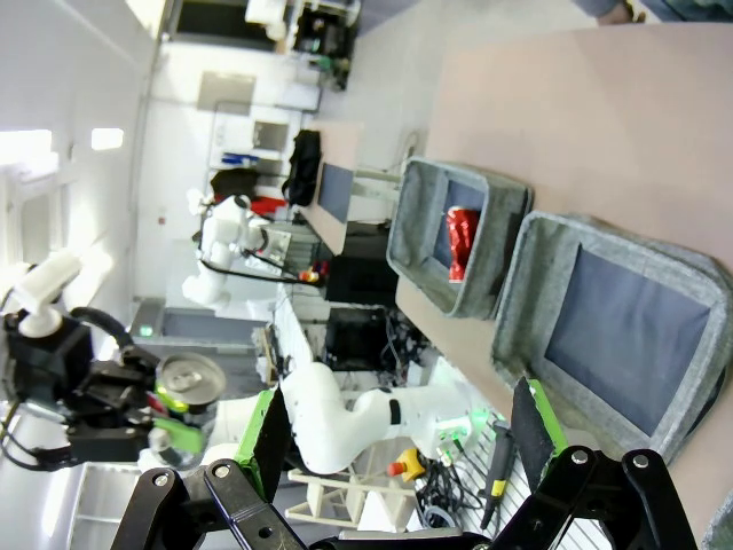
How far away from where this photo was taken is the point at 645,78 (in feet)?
1.237

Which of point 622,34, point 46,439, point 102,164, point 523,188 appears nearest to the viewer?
point 622,34

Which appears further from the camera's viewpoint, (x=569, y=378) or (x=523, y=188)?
(x=523, y=188)

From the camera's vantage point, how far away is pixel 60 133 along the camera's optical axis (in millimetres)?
2518

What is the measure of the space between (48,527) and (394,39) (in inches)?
185.50

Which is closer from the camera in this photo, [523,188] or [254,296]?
[523,188]

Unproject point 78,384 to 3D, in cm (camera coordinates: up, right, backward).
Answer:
(-8.0, -23.2, -27.9)

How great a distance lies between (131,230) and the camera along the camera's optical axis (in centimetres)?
483.2

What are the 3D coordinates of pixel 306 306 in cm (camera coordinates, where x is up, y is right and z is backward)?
(-14.2, -40.6, -289.5)

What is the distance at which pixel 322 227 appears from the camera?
2.136 m

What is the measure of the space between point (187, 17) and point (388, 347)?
16.683 ft

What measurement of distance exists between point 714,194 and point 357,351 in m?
2.729

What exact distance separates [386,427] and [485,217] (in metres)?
0.504

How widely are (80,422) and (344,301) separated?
169.1 cm

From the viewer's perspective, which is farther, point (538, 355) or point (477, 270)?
point (477, 270)

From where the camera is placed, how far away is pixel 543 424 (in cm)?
10.9

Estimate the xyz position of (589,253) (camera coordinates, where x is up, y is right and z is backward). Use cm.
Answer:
(4.0, 27.7, -47.1)

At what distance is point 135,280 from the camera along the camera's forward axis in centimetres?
521.5

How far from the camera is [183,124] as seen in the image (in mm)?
4944

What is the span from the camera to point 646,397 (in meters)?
0.378

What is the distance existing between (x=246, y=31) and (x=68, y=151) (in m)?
3.265

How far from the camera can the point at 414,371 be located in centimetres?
273.4

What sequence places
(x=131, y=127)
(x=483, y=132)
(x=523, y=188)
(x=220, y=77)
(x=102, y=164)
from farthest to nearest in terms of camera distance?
(x=220, y=77)
(x=131, y=127)
(x=102, y=164)
(x=483, y=132)
(x=523, y=188)
